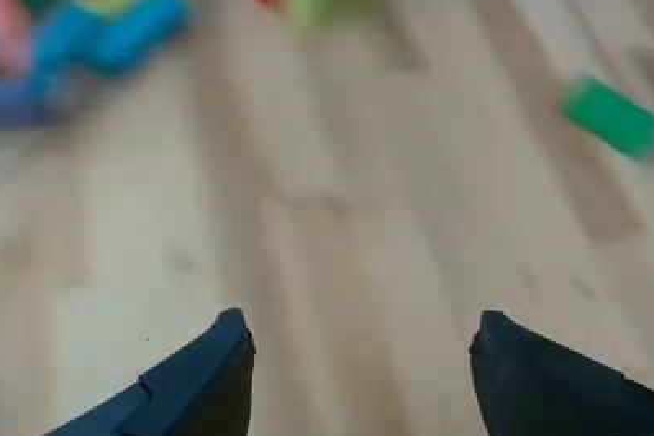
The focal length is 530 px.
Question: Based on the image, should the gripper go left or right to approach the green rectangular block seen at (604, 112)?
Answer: right

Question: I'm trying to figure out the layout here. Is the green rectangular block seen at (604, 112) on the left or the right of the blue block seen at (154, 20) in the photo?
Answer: right

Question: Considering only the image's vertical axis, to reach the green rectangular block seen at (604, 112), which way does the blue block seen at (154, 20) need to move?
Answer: down

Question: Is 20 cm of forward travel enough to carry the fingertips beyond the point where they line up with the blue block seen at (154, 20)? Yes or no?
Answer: no

